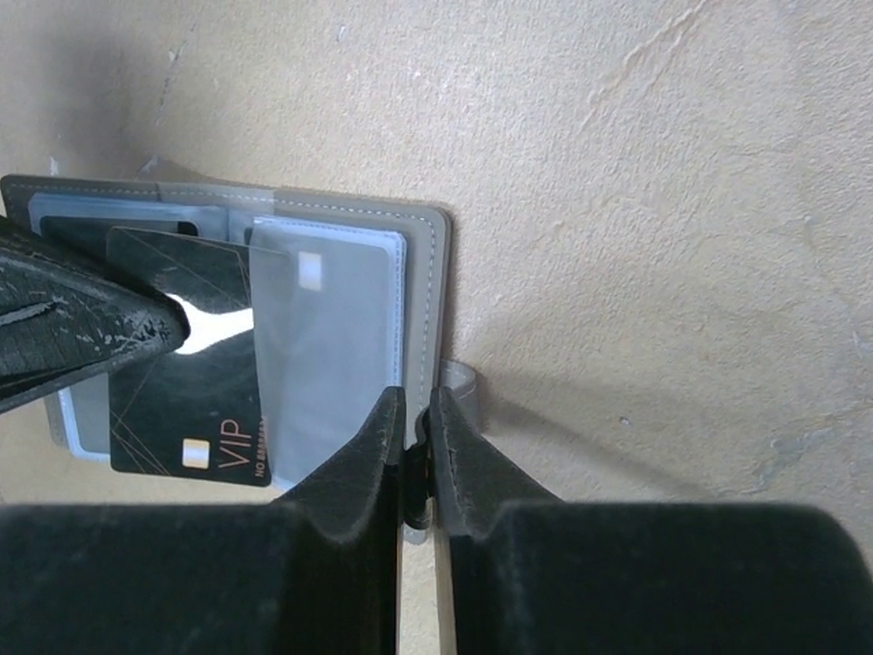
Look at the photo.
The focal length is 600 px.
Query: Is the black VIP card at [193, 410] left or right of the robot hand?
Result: Left
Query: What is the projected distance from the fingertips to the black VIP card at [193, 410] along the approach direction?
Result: 2 cm
